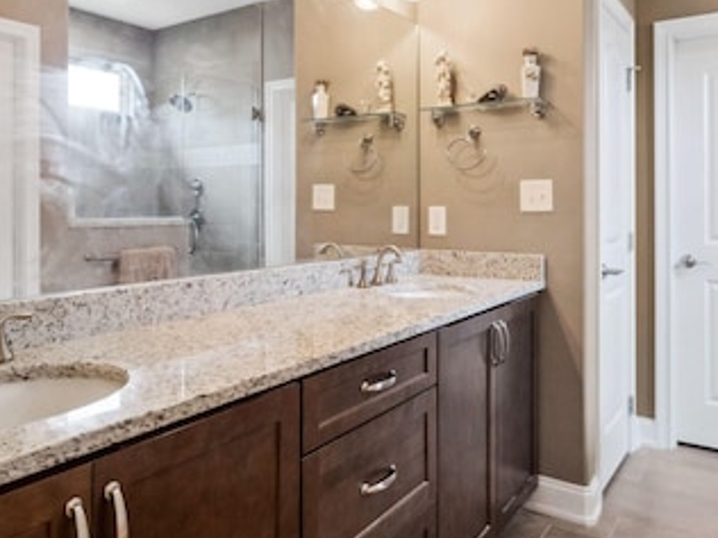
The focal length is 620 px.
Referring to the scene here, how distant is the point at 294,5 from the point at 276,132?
0.46 m

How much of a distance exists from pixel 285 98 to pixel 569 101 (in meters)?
1.08

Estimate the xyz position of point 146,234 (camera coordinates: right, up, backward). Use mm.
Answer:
(-558, 94, -1590)

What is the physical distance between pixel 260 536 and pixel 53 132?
0.95 meters

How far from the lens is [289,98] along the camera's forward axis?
2.08m

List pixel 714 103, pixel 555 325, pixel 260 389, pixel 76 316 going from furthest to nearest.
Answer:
pixel 714 103 → pixel 555 325 → pixel 76 316 → pixel 260 389

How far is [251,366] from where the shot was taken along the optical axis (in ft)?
3.93

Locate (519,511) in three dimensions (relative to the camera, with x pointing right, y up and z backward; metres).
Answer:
(0.60, -0.91, -2.54)

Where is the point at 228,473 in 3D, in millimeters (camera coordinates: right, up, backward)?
(-226, -342, -1092)

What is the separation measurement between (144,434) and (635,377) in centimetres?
282

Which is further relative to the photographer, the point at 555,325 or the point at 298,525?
the point at 555,325

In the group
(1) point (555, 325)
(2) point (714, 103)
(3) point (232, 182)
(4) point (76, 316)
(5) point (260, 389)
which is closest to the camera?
(5) point (260, 389)

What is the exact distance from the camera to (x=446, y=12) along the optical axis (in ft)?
8.48

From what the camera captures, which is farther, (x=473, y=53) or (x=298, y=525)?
(x=473, y=53)

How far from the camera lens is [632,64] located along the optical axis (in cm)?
301

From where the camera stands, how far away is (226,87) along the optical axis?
5.85 feet

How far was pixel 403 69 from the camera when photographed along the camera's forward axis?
103 inches

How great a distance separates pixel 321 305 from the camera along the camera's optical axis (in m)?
1.95

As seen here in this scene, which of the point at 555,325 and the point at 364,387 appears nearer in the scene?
the point at 364,387

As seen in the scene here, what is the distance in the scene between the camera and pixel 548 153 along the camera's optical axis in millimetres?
2397

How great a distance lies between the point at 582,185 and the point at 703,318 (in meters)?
1.25

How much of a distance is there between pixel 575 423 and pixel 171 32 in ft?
6.50

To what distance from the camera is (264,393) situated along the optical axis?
116 centimetres
